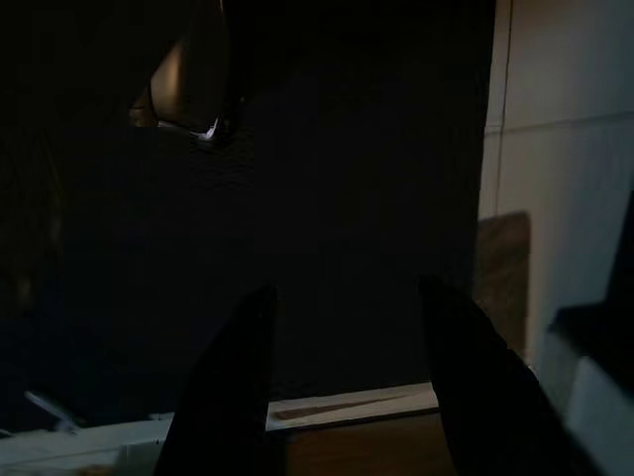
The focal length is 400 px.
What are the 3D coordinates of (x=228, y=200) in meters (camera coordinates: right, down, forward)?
(-0.124, -0.043, 0.549)

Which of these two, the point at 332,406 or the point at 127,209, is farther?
the point at 332,406

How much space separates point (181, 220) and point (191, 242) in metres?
0.035

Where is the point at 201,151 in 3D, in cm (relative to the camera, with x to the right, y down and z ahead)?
(-15.3, -10.5, 52.0)

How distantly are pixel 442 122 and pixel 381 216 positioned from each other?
0.153 metres

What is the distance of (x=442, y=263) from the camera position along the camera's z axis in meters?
0.646

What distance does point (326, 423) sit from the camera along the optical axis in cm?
81.8

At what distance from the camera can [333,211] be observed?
568 millimetres

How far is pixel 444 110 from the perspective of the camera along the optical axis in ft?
1.777

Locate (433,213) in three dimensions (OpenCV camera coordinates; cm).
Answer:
(17.2, -2.8, 59.9)

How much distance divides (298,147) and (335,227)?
12.6 centimetres

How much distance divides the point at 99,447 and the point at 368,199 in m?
0.699

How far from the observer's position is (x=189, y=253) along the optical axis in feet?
1.885

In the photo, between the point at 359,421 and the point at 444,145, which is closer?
the point at 444,145

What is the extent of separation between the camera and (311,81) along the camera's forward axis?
0.504 metres

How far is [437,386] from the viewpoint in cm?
9.0

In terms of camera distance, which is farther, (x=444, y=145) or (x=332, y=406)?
(x=332, y=406)

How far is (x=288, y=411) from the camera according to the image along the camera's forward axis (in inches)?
30.49

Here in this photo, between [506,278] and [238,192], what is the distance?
0.497 metres

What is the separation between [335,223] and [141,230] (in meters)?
0.273

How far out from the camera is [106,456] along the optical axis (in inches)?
30.43
